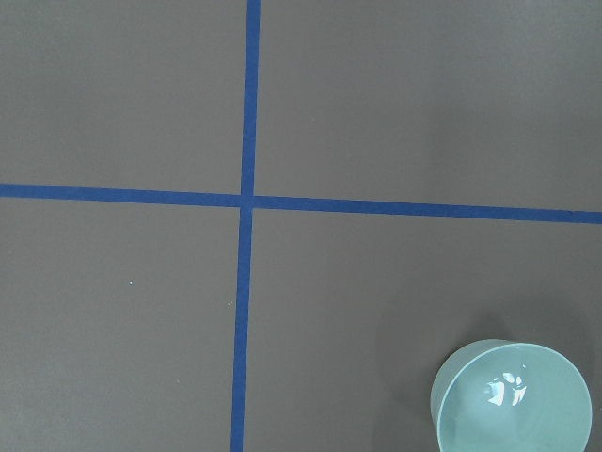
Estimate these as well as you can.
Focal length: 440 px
sensor-to-spot at pixel (272, 89) distance: 13.2 inches
point-to-point distance the spot at pixel (87, 335)–the spot at pixel (272, 89): 9.4 inches
the spot at pixel (15, 336) distance from lens: 13.2 inches
dist the spot at pixel (138, 97) to the spot at pixel (509, 153): 11.6 inches
the spot at pixel (82, 161) depth: 13.0 inches
